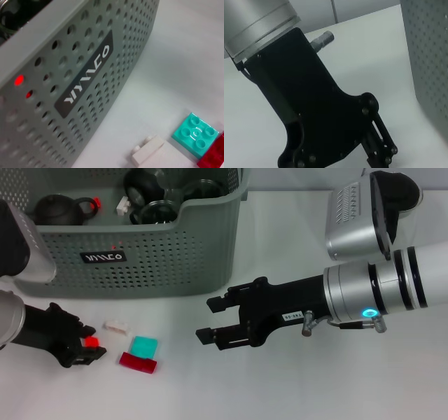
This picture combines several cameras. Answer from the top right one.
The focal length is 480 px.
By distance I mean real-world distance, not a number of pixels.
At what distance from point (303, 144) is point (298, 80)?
0.137 ft

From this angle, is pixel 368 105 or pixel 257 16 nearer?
pixel 257 16

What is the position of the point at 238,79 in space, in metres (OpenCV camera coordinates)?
(-0.124, -0.005, 0.609)

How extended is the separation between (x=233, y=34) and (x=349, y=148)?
0.111m

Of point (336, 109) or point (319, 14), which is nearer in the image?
point (336, 109)

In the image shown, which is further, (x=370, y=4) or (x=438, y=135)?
(x=370, y=4)

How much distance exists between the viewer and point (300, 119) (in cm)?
31.7

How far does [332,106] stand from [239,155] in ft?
0.588

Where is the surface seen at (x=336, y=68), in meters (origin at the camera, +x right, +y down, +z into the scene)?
(0.000, -0.019, 0.583)

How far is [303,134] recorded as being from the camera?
12.56 inches

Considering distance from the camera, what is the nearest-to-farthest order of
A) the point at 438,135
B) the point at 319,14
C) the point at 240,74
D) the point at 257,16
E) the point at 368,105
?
the point at 257,16 < the point at 368,105 < the point at 438,135 < the point at 240,74 < the point at 319,14

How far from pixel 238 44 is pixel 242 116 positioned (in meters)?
0.236

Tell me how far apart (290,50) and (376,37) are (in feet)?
1.075

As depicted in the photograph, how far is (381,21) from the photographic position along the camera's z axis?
668 mm

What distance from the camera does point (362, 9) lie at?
720mm

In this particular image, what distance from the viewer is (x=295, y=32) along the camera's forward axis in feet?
1.040

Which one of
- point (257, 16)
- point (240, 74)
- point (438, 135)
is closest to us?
point (257, 16)

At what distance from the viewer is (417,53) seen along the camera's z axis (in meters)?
0.419

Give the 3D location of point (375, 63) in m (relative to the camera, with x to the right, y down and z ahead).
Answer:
(0.046, -0.025, 0.573)

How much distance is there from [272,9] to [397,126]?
0.202 meters

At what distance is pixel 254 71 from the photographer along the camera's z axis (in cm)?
31.2

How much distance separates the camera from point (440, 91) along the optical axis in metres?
0.391

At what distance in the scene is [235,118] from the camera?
533mm
